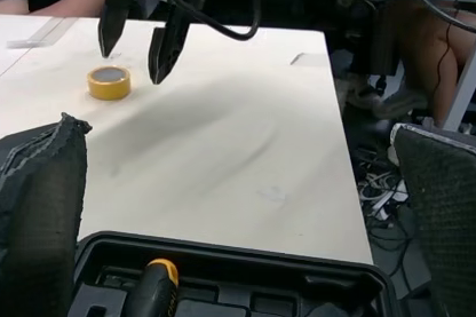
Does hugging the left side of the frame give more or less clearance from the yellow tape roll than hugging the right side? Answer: less
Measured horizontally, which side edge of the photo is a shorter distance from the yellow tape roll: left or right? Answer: left
